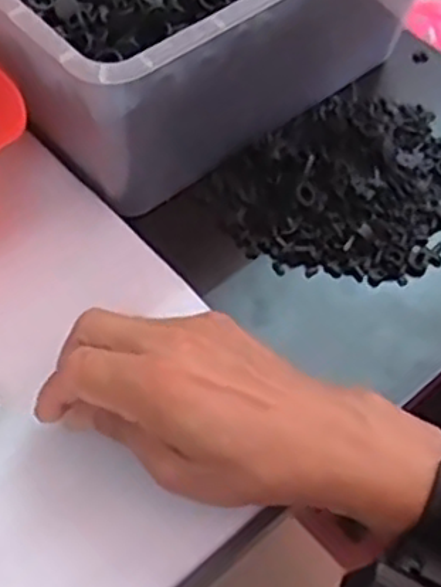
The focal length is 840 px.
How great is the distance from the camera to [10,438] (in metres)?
0.407

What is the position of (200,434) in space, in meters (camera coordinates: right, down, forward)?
(-0.008, 0.057, 0.353)

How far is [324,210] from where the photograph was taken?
1.612ft

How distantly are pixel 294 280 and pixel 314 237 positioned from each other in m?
0.028

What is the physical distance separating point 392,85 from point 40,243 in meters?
0.268

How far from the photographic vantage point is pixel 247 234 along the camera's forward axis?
493 mm

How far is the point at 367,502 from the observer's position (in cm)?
36.7

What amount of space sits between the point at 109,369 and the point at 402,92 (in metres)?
0.317

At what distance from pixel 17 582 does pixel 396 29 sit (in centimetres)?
42.4

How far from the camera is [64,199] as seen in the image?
486 millimetres

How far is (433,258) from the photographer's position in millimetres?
489

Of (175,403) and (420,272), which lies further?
(420,272)

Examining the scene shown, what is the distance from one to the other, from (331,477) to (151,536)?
8.5 cm

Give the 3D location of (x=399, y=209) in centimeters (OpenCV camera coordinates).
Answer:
(10.5, -5.0, 49.8)

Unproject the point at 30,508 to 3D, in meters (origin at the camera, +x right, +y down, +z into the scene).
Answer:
(-0.087, 0.097, 0.393)

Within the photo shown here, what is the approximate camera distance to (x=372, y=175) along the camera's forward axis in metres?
0.501

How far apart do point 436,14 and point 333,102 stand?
0.138 meters

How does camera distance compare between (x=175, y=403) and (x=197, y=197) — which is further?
(x=197, y=197)

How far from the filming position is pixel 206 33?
384mm

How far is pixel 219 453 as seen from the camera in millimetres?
356
